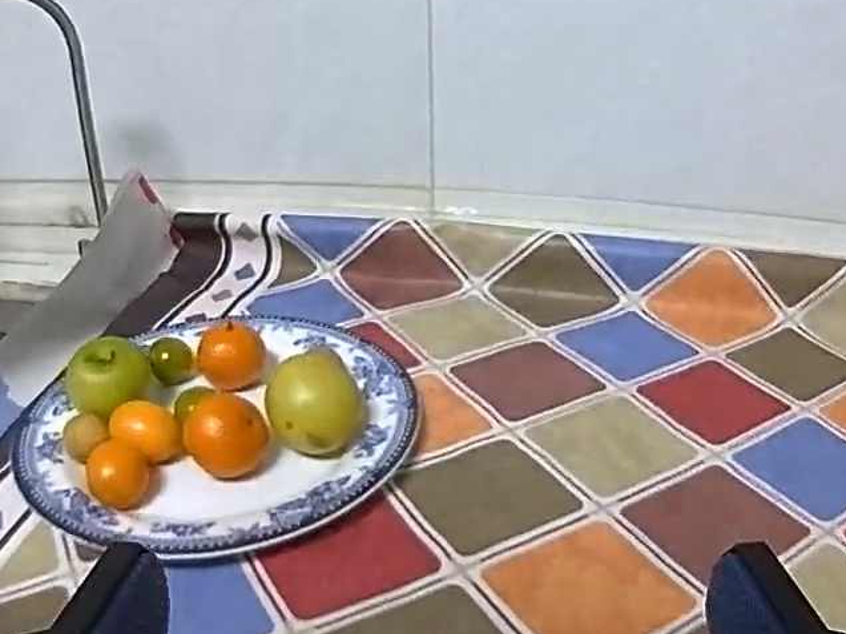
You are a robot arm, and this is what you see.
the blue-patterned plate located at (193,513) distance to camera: 36.8 centimetres
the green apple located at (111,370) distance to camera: 41.2 centimetres
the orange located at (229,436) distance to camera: 38.0 centimetres
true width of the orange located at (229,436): 4.1 centimetres
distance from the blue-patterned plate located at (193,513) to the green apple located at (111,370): 9.7 centimetres
